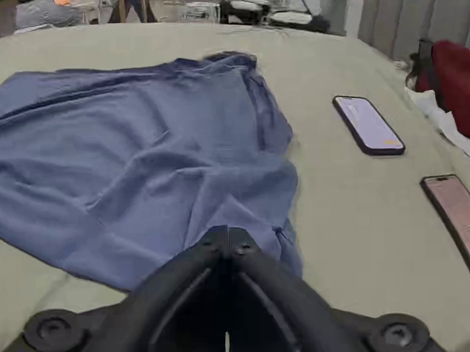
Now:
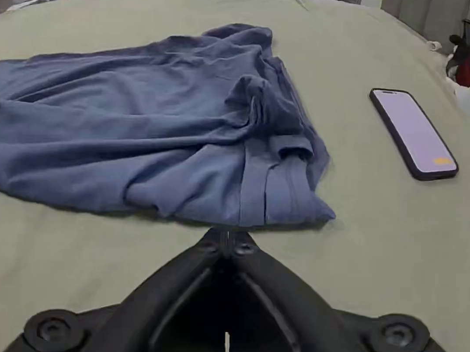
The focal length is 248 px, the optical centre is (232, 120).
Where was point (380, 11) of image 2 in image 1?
[356, 40]
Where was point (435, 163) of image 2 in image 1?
[383, 143]
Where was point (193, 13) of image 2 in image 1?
[191, 42]
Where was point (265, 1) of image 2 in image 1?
[252, 33]
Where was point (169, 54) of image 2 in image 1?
[177, 71]
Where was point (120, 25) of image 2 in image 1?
[130, 50]
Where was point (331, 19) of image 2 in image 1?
[309, 48]
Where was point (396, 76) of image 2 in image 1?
[359, 87]
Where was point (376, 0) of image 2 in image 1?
[354, 31]
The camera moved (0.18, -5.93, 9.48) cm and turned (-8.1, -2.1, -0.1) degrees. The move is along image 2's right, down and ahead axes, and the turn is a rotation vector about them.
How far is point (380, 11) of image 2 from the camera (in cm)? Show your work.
Same point in image 1: (356, 40)
Lens distortion: too large to triangulate
Depth ≈ 79.5 cm
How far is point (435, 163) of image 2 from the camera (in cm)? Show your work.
Same point in image 1: (383, 143)
Lens distortion: too large to triangulate
Depth ≈ 21.7 cm
